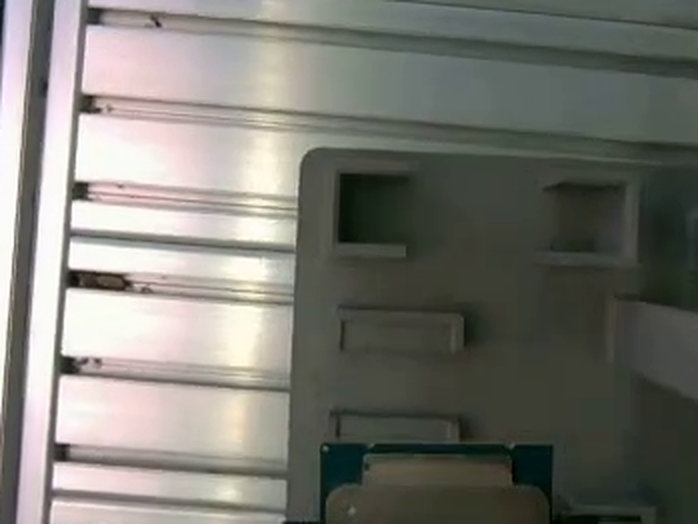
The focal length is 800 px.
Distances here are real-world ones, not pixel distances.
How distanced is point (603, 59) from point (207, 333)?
220 millimetres

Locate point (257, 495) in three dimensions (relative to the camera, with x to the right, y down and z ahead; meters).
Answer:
(-0.042, 0.106, 0.365)

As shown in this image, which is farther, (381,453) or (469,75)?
(469,75)

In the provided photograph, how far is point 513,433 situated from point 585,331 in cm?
5.6

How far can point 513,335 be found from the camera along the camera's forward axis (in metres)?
0.353

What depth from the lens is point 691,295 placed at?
35.2 cm

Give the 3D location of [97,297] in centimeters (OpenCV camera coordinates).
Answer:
(-11.4, 1.6, 36.4)

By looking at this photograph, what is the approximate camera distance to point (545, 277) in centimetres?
35.2

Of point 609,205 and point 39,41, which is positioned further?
point 39,41

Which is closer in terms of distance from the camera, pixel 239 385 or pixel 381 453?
pixel 381 453

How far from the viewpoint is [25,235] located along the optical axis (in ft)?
1.195

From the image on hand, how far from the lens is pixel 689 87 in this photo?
35.5cm

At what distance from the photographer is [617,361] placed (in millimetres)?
344

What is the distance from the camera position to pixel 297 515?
14.03 inches

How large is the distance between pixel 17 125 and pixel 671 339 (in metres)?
0.290

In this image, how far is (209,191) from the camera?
362 mm

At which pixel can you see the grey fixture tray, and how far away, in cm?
(511, 301), 35.3 cm

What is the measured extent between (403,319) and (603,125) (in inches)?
5.04
